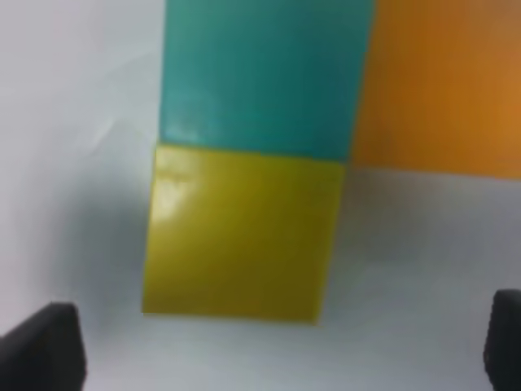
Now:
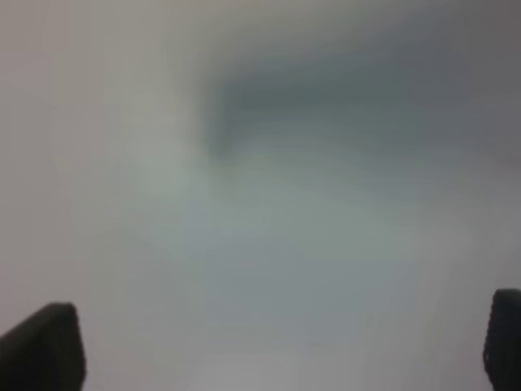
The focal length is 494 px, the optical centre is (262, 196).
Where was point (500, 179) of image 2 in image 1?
out of view
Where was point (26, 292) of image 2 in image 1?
out of view
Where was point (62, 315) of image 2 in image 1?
on the gripper
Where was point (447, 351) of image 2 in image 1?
out of view
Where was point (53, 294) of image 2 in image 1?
out of view
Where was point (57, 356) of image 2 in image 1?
on the gripper
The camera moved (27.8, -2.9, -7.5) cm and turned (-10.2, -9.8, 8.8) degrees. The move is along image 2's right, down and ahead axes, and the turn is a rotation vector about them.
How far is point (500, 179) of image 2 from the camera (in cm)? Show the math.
Same point in image 1: out of view, so can't triangulate
Depth ~ 17.3 cm
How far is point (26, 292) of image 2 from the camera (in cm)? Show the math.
Same point in image 1: out of view, so can't triangulate
Depth ~ 20.3 cm
